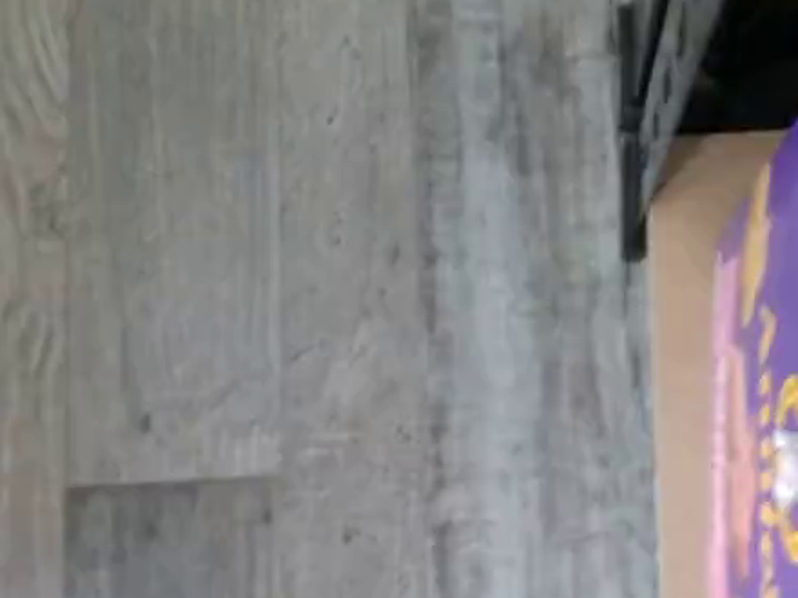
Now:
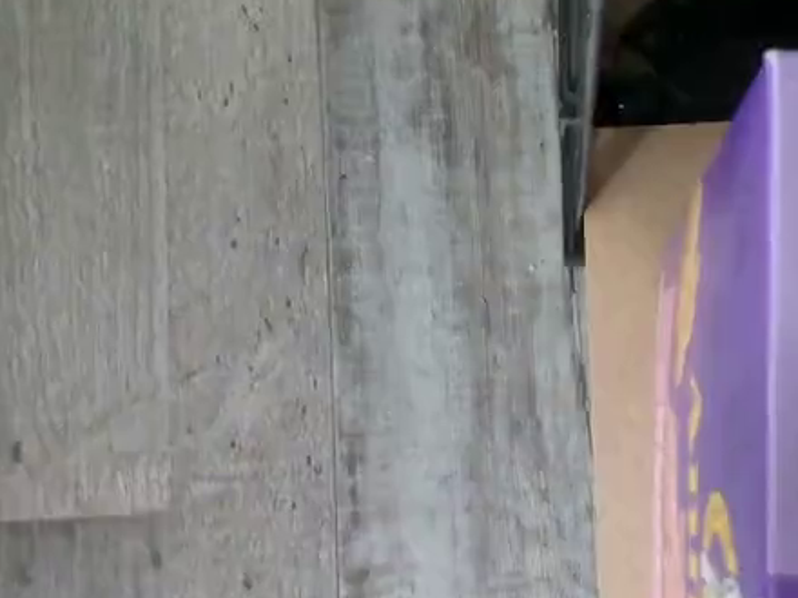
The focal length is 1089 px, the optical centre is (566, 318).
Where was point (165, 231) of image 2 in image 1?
[277, 230]
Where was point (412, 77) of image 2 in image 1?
[491, 98]
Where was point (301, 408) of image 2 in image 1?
[393, 385]
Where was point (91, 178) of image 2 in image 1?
[213, 184]
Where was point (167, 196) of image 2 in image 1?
[279, 200]
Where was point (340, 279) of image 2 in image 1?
[427, 273]
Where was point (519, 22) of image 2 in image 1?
[583, 50]
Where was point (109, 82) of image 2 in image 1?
[230, 102]
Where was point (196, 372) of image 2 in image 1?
[303, 353]
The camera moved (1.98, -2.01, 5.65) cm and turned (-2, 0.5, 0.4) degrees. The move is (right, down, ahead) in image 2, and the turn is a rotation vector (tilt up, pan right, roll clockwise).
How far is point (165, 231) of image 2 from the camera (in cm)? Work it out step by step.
In image 1: (277, 230)
Lens distortion: small
Corrected for the turn = (277, 230) rotated by (2, -0.5, -0.4) degrees = (265, 193)
Parallax in x = 265 - 165 = 100 px
Pixels from centre = 265 - 566 = -301 px
Depth = (focal length * move right - pixels from centre * move ahead) / parallax = (1089 * 1.98 - (-301) * 5.65) / 100 = (2156.22 - (-1700.65)) / 100 = 3856.87 / 100 = 38.6 cm
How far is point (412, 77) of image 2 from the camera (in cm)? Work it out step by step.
In image 1: (491, 98)
Lens distortion: small
Corrected for the turn = (491, 98) rotated by (2, -0.5, -0.4) degrees = (479, 59)
Parallax in x = 479 - 412 = 67 px
Pixels from centre = 479 - 566 = -87 px
Depth = (focal length * move right - pixels from centre * move ahead) / parallax = (1089 * 1.98 - (-87) * 5.65) / 67 = (2156.22 - (-491.55)) / 67 = 2647.77 / 67 = 39.5 cm
